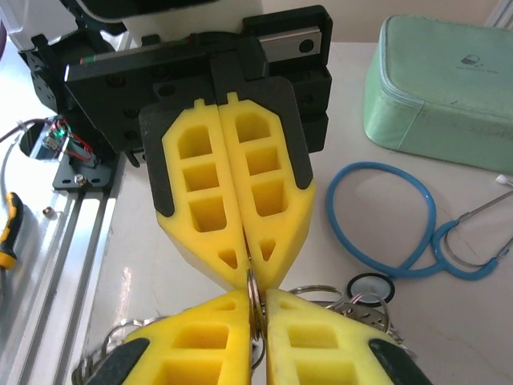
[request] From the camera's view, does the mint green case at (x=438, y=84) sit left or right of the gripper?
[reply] Right.
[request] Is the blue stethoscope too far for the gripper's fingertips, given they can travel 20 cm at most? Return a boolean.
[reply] True
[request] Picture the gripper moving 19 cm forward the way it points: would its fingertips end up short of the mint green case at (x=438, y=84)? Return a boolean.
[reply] True
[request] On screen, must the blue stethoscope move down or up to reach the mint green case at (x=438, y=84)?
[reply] Up.
